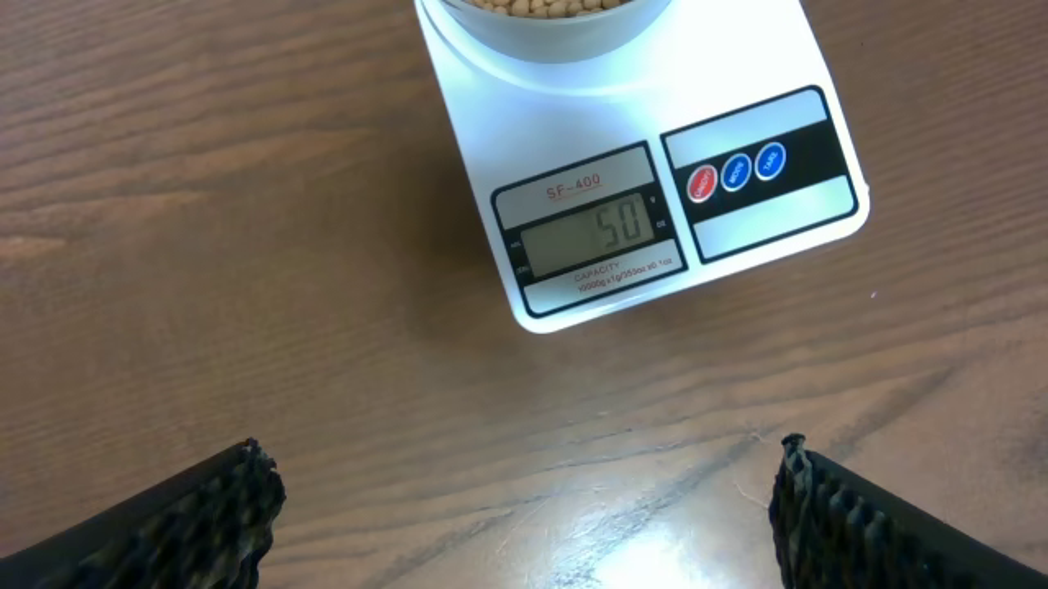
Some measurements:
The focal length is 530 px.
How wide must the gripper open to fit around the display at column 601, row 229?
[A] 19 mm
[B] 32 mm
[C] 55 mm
[A]

